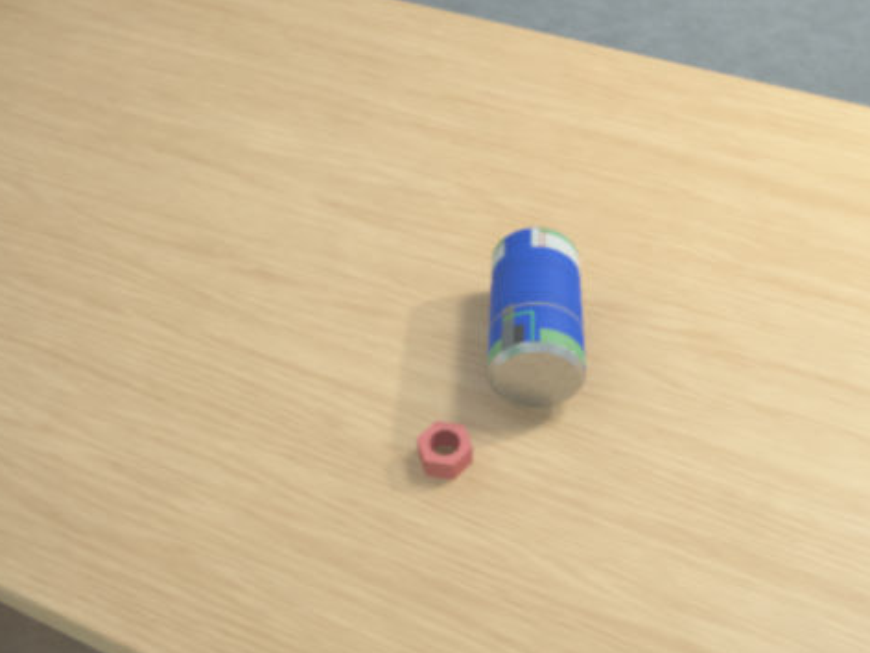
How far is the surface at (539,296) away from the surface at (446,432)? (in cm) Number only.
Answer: 11
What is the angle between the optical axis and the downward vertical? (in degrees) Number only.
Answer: 43
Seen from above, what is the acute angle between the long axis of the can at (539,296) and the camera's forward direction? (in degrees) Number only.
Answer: 6
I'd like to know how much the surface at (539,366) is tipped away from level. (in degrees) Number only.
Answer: 90
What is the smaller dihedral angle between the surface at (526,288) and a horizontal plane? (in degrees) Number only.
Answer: 15
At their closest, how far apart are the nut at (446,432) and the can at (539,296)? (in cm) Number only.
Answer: 3
